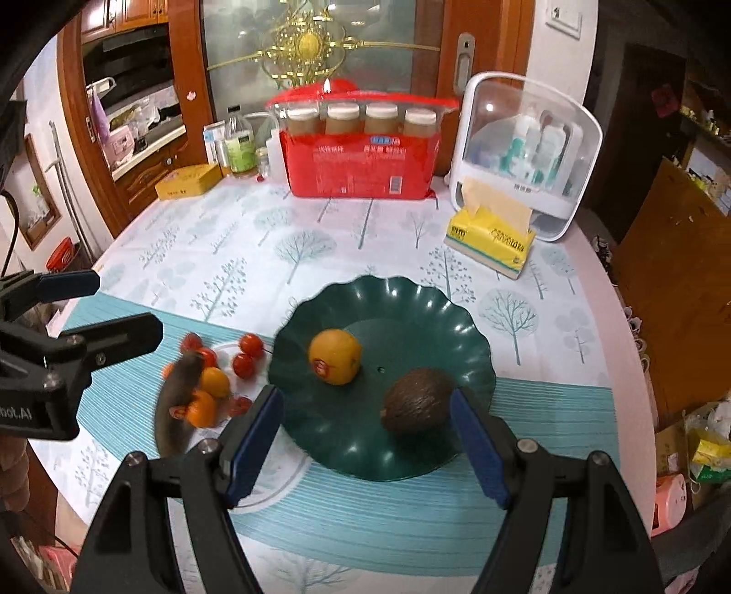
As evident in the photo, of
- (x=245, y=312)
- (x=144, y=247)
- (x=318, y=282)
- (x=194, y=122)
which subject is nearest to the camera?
(x=245, y=312)

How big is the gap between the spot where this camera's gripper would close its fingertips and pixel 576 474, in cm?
9.7

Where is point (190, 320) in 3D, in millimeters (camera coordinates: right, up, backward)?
(-249, -9, -338)

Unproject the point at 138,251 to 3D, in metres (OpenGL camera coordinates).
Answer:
(-0.491, 0.135, -0.439)

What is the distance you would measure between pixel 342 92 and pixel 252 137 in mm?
300

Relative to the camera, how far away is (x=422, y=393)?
8.81 inches

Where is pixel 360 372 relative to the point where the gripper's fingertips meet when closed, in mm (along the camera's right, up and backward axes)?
(-8, -26, -166)

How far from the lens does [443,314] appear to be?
13.01 inches

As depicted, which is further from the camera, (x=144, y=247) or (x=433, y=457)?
(x=144, y=247)

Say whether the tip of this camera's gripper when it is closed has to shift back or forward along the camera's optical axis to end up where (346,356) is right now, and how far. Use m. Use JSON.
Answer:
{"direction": "forward", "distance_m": 0.132}

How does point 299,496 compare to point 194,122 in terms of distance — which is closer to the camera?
point 299,496

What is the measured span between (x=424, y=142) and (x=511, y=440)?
480 millimetres

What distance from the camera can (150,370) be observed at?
286 millimetres

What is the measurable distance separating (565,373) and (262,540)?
1.326ft

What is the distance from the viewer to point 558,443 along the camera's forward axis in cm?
24.3

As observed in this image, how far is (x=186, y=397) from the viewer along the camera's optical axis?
8.67 inches

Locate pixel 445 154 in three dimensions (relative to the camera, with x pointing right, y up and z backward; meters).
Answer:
(0.183, 0.375, -0.558)

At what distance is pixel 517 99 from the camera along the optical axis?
353 millimetres

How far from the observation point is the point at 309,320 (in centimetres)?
32.4

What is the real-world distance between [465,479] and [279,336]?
0.249 m

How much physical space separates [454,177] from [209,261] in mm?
456

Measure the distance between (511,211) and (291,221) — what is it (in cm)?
38.3

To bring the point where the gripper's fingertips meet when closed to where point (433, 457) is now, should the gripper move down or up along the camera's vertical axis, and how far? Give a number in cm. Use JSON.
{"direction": "down", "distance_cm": 9.3}

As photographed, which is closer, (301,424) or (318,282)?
(301,424)

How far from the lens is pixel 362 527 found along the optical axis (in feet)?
0.667

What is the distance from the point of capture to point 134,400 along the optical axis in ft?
0.846

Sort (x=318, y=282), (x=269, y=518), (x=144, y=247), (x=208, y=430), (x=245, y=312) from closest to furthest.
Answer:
(x=269, y=518) → (x=208, y=430) → (x=245, y=312) → (x=318, y=282) → (x=144, y=247)
